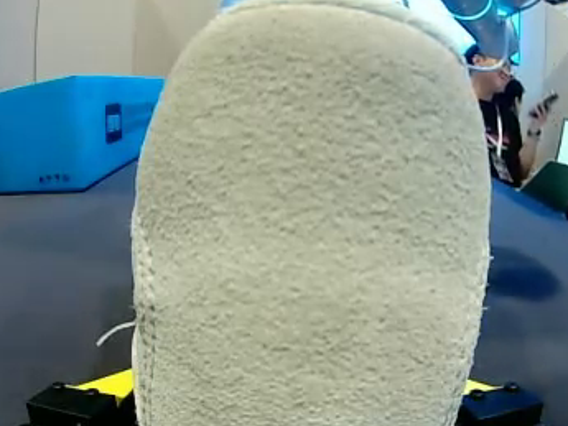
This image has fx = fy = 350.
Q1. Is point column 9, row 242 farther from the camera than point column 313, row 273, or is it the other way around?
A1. point column 9, row 242

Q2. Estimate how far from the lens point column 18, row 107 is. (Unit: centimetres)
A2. 32.5 cm

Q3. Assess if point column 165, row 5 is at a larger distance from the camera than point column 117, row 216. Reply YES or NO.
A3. YES

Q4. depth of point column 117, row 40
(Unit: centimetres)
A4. 219.4 cm

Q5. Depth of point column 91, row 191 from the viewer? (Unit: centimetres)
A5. 37.3 cm

